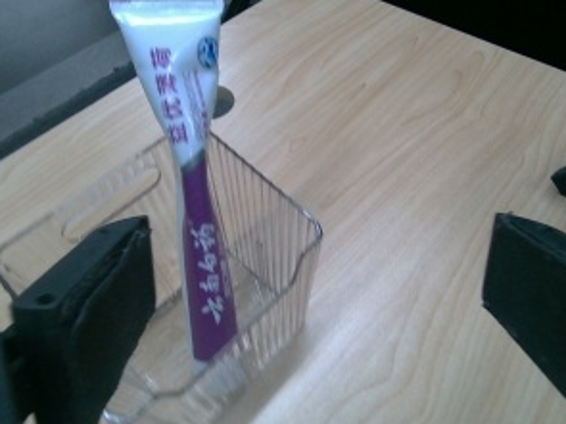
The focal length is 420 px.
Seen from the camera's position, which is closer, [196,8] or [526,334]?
[526,334]

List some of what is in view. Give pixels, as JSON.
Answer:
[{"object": "clear ribbed plastic container", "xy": [273, 213]}]

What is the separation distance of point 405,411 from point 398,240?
113 millimetres

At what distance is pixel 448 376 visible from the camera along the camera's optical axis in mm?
245

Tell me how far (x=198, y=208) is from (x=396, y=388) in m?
0.16

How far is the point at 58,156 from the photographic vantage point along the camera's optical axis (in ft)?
1.17

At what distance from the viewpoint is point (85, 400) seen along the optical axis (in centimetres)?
6.6

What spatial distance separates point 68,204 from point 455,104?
33.1 centimetres

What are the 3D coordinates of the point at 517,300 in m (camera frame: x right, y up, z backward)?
(0.047, -0.018, -0.085)

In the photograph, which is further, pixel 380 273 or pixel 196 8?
pixel 380 273

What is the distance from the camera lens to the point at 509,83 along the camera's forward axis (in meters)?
0.39

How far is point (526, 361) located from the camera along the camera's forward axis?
0.25 m

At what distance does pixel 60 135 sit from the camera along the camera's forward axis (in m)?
0.37

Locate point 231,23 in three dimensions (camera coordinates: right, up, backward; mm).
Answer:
(-58, 210, -464)

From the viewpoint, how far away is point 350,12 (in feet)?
1.54

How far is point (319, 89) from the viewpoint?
39.5 centimetres

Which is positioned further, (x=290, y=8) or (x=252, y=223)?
(x=290, y=8)

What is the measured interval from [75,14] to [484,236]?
1848 mm
